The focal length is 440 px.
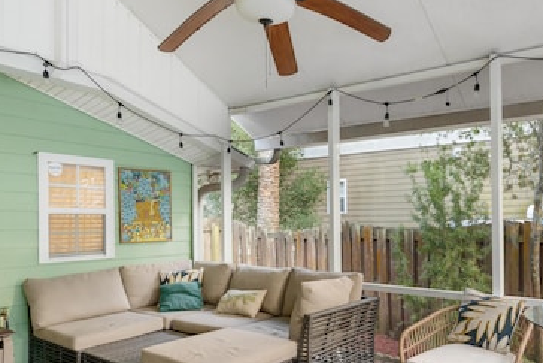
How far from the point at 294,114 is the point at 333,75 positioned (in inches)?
40.8

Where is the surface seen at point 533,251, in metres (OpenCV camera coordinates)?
(2.44, 0.64, 3.73)

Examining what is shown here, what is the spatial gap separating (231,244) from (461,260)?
293cm

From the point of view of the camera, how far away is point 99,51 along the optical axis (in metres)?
4.55

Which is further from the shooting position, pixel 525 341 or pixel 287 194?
pixel 287 194

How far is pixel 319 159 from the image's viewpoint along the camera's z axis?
7.24m

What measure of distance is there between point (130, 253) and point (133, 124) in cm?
141

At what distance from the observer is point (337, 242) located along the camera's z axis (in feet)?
14.5

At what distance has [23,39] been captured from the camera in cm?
406

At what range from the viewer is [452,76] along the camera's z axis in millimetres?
3991

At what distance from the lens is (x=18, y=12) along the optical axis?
160 inches

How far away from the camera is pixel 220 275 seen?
4.91 metres

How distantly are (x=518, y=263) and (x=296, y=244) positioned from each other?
2.60 metres

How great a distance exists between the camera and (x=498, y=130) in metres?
3.38

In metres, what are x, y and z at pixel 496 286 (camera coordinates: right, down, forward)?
(1.82, 0.84, 3.27)

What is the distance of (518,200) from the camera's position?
157 inches

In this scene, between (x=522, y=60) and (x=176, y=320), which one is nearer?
(x=522, y=60)

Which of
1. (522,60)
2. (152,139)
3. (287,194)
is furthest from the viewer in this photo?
(287,194)

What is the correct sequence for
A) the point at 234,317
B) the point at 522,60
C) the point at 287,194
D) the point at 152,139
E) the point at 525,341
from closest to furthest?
1. the point at 525,341
2. the point at 522,60
3. the point at 234,317
4. the point at 152,139
5. the point at 287,194

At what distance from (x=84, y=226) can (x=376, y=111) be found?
3.26m

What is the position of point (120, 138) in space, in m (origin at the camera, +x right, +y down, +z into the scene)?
(-1.58, -0.43, 5.25)

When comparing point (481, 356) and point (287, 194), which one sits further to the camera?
point (287, 194)

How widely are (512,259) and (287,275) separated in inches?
86.6
